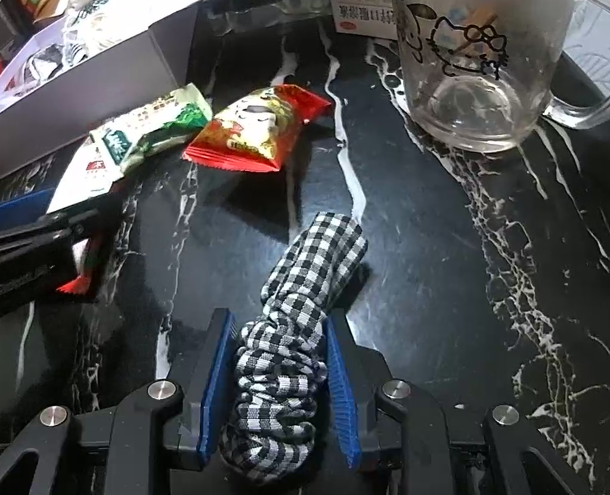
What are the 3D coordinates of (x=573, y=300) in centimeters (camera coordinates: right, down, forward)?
(10.6, 2.3, 11.5)

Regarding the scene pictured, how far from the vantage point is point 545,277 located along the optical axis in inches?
4.84

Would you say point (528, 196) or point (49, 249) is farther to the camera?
point (528, 196)

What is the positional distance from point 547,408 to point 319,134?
16.3 centimetres

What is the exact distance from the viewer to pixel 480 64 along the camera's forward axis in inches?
4.37

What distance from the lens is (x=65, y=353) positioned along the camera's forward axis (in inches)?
5.73

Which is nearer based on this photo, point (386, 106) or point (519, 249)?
point (519, 249)

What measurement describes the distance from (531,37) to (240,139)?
12.2 cm

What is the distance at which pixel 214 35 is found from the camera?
276mm

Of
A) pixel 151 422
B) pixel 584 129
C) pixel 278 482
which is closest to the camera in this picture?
pixel 151 422

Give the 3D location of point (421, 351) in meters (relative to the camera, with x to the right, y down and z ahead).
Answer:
(0.041, 0.037, 0.121)

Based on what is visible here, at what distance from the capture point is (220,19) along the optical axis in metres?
0.294

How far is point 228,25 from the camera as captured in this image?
283mm

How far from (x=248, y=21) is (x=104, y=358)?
0.953 feet

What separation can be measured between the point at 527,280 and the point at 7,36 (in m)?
0.576

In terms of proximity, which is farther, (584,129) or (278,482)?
(584,129)

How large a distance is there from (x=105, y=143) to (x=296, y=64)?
0.445ft

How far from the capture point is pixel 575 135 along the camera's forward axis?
0.152 meters

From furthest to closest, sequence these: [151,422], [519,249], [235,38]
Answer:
[235,38] > [519,249] > [151,422]

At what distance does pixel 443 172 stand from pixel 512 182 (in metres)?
0.034

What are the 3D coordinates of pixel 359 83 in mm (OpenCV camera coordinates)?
(33, -97, 201)

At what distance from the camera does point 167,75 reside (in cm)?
21.2

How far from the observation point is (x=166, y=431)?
6.9 centimetres
